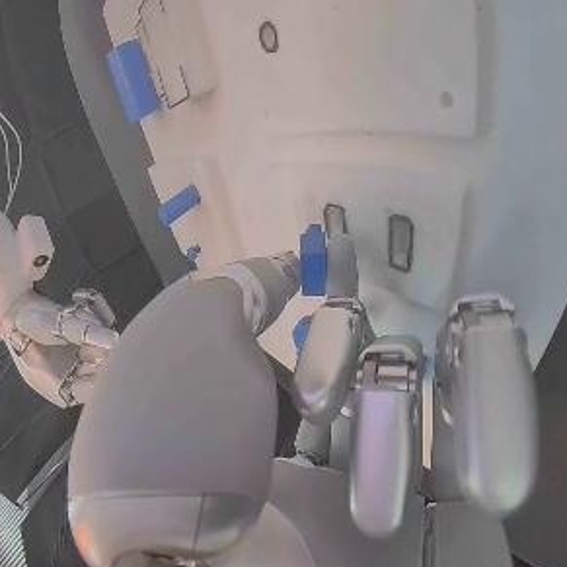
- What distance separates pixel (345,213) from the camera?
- 13.2 cm
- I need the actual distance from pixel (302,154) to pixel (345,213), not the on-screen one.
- 3.5 cm
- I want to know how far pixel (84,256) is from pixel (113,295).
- 21.3 cm
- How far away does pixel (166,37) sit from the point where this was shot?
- 14.0 cm
